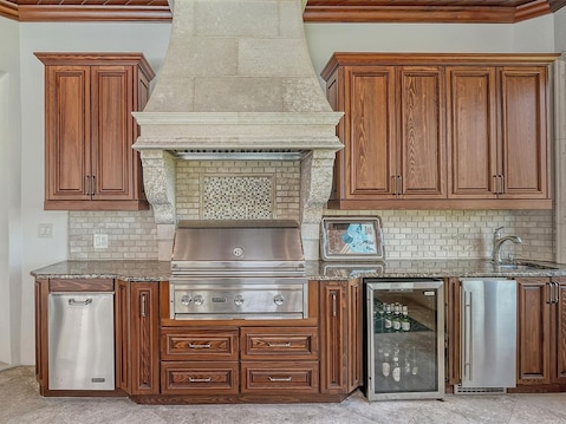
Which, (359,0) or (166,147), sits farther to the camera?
(359,0)

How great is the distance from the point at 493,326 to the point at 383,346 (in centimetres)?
76

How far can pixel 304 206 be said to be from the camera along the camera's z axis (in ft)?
9.93

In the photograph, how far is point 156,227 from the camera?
3142 millimetres

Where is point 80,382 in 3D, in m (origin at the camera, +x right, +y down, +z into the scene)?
(-1.36, 1.15, 2.49)

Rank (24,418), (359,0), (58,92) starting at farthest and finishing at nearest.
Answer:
(359,0)
(58,92)
(24,418)

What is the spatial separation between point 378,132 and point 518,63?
1.18 meters

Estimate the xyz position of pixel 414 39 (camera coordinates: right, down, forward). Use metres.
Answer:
(1.13, -1.50, 3.44)

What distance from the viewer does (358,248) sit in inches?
129

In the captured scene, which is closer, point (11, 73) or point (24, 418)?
point (24, 418)

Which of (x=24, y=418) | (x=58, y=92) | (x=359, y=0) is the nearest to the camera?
(x=24, y=418)

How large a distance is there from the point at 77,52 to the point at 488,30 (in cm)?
348

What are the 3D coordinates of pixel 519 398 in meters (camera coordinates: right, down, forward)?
(1.62, 1.29, 2.78)

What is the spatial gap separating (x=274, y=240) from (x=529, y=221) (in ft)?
7.27

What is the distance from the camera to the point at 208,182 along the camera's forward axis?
319 centimetres

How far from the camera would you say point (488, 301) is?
8.98 ft

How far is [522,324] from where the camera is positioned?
2.78 metres

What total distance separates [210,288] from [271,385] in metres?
0.75

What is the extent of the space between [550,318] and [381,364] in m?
1.21

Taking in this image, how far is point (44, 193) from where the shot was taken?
2.97 metres

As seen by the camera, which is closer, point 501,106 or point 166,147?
point 166,147

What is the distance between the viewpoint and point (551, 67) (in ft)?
10.6

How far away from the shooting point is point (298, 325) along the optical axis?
2578mm
